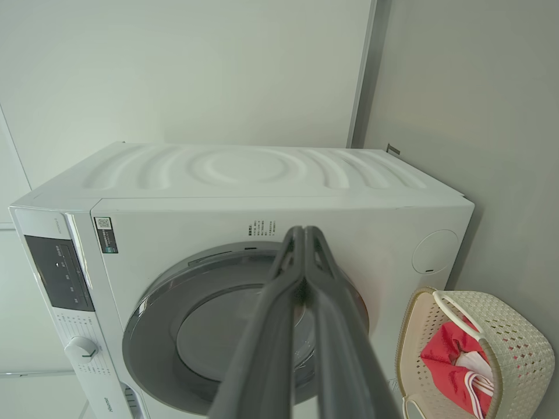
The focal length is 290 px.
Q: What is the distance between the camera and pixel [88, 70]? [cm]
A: approx. 70.0 cm
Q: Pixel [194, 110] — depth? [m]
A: approx. 0.776 m
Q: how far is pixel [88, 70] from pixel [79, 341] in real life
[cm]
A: approx. 61.7 cm
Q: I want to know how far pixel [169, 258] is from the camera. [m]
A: approx. 0.403 m
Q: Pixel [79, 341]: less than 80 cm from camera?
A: yes
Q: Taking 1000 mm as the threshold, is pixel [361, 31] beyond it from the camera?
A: no
